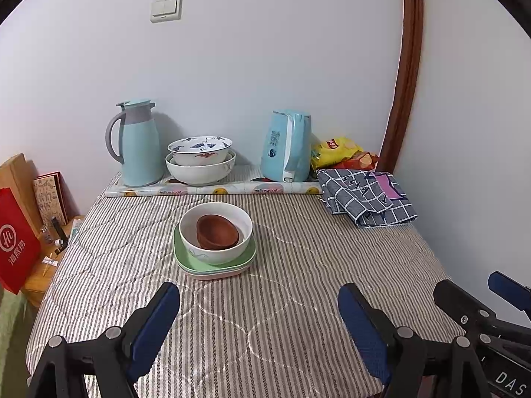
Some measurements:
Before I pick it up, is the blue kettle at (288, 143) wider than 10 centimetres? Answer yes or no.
Yes

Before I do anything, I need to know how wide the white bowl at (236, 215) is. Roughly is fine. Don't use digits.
Twelve centimetres

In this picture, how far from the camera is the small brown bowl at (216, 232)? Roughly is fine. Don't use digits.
Thirty-nine centimetres

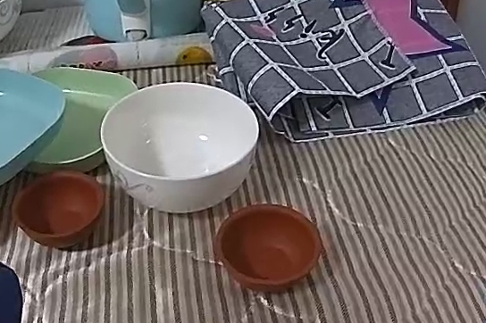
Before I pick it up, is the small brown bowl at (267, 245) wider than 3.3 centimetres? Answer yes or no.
Yes

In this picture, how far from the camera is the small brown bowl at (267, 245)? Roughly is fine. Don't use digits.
Thirty-nine centimetres

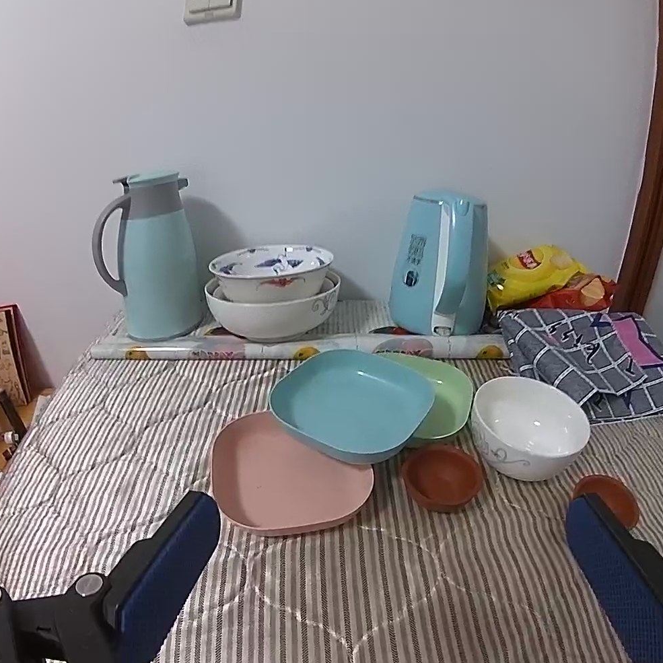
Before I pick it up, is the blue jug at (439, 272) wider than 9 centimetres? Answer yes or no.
Yes

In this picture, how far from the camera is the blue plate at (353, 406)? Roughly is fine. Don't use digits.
Forty-one centimetres

